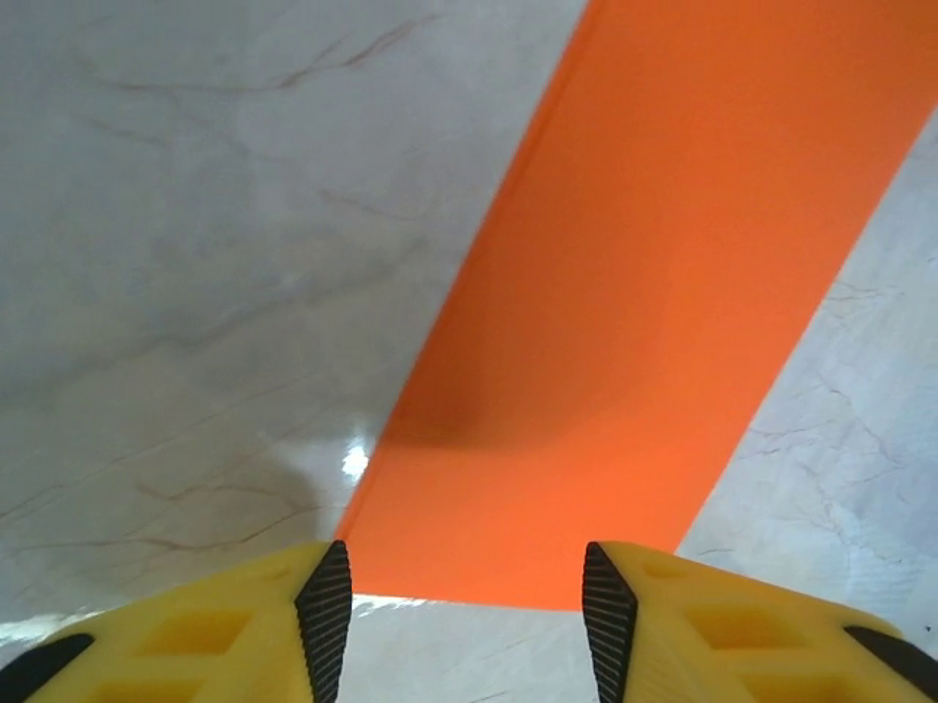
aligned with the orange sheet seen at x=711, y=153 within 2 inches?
No
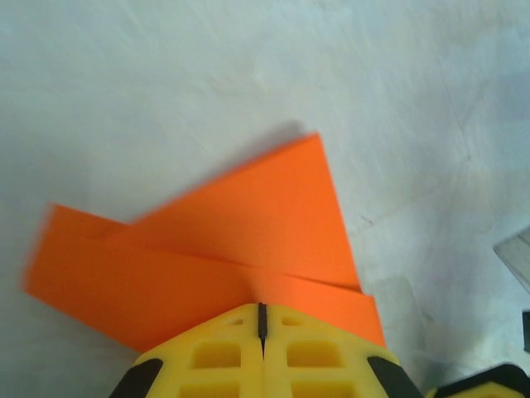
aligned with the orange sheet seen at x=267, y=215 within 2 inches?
Yes
